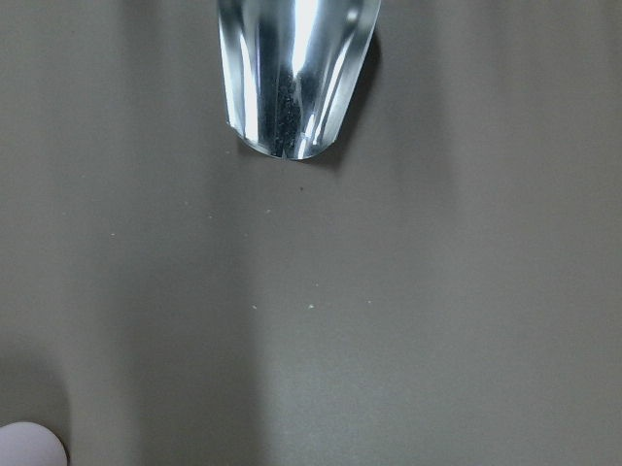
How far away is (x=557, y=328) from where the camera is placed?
302 millimetres

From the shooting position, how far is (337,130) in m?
0.28

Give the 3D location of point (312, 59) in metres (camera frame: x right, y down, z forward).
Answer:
(0.000, -0.106, 0.277)

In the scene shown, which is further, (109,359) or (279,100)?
(109,359)

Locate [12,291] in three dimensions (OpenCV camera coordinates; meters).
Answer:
(-0.206, 0.041, 0.308)

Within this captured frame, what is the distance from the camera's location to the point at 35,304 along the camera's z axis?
308mm

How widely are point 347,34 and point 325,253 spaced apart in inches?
5.45

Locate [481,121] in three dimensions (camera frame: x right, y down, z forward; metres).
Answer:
(0.113, -0.073, 0.300)

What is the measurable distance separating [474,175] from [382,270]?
8.9 centimetres

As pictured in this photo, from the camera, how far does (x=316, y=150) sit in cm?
28.6

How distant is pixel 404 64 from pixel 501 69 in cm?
6.5

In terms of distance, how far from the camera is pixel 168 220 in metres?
0.30

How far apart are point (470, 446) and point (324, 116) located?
241 mm

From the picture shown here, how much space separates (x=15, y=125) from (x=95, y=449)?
23.0cm

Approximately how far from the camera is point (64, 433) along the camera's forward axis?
1.016 ft

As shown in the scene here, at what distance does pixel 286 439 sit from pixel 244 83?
237 millimetres

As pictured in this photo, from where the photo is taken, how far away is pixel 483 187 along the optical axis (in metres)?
0.30

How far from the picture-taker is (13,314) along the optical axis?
1.012ft

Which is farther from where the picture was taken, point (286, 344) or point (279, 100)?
point (286, 344)

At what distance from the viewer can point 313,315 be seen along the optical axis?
0.30m
